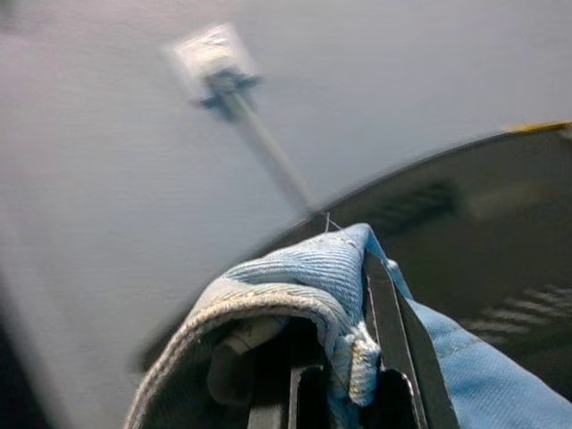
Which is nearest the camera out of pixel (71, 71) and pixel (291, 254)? Pixel (291, 254)
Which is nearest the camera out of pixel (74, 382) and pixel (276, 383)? Pixel (276, 383)
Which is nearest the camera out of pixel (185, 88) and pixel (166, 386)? Pixel (166, 386)
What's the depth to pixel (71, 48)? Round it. Approx. 0.46 meters
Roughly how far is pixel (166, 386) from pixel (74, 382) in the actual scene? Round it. Approx. 0.42 meters
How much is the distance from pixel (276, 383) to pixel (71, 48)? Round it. Approx. 0.54 meters
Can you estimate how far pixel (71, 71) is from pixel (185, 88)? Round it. Approx. 0.15 meters
